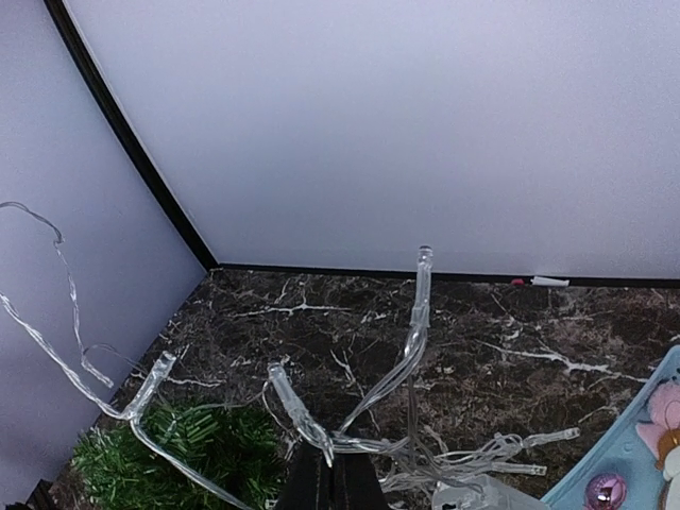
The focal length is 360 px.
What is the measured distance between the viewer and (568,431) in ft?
1.082

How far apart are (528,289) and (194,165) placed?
2.247 ft

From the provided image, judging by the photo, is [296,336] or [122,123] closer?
[296,336]

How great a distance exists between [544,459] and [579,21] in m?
0.493

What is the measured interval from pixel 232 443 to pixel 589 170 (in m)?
0.512

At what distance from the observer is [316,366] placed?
561mm

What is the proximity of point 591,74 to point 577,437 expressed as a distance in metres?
0.422

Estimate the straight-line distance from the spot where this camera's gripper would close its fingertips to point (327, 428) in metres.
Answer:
0.416

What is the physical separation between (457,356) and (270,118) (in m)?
0.469

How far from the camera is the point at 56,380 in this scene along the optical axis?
0.602 meters

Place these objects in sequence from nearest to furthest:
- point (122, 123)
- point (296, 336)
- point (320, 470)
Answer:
point (320, 470) → point (296, 336) → point (122, 123)

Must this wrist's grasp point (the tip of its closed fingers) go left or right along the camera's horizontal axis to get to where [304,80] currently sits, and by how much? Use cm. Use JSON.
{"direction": "left", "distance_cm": 3.8}

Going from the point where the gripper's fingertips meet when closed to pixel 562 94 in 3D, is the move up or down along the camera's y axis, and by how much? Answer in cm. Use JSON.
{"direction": "up", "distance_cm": 24.6}

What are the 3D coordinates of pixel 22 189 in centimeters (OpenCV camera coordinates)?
(-62.5, -13.4, 55.0)

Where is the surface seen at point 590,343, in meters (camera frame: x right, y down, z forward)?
(0.354, 0.120, 0.398)

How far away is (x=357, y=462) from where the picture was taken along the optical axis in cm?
7.2

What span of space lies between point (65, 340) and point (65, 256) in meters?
0.182

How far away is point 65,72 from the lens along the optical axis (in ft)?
1.952

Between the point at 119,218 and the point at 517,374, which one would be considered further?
the point at 119,218

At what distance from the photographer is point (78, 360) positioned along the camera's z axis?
25.66 inches

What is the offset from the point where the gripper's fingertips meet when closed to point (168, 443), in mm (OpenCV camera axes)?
(-115, 81, 123)

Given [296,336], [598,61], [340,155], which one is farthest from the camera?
[296,336]

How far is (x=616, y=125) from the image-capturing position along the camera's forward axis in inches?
13.13

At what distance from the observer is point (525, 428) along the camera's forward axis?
36.0 cm

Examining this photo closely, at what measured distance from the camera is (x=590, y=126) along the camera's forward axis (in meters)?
0.354

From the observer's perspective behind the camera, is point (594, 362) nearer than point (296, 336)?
Yes

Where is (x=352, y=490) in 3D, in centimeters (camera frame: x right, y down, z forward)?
(0.4, 4.7, 6.2)
